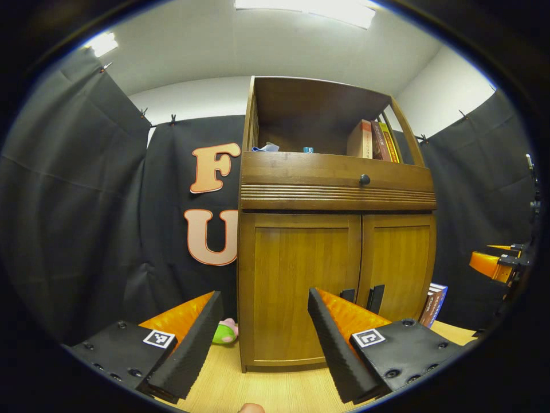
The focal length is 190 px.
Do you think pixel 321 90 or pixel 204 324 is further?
pixel 321 90

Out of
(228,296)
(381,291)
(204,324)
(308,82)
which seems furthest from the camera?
(228,296)

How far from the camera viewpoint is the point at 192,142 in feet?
3.264

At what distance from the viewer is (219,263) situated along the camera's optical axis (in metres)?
0.886

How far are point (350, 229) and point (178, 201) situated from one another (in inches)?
34.62

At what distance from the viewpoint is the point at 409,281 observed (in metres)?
0.382

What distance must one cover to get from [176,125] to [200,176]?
20.92 inches

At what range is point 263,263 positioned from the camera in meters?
0.376

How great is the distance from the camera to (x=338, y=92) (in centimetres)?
60.9

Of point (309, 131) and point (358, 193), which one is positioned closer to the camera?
point (358, 193)

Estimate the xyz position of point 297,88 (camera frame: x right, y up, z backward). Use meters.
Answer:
(0.104, 0.560, -0.617)

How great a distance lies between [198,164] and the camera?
0.957 metres

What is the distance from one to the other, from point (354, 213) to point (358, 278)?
7.12 inches

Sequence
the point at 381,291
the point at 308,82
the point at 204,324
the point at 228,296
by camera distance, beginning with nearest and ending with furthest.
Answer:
the point at 204,324, the point at 381,291, the point at 308,82, the point at 228,296

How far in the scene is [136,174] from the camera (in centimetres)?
78.2

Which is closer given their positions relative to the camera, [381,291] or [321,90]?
[381,291]

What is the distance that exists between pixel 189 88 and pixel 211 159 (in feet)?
5.086

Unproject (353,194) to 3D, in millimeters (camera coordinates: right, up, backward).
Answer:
(183, 33, -399)

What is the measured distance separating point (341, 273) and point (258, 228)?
0.229m

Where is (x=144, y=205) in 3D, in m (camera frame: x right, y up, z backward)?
(-0.695, 0.012, -0.797)

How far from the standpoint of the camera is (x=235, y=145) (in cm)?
99.1

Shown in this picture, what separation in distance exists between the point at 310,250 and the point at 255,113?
608mm

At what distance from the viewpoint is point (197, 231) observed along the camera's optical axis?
892 millimetres
